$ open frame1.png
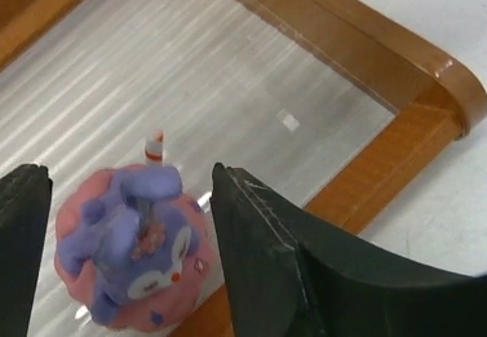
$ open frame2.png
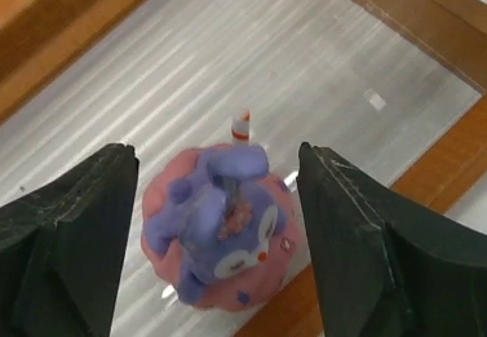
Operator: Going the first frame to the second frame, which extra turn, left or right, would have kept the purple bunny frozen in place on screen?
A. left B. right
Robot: B
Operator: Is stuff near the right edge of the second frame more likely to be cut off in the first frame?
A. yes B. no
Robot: B
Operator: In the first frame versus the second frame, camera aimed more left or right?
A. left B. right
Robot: B
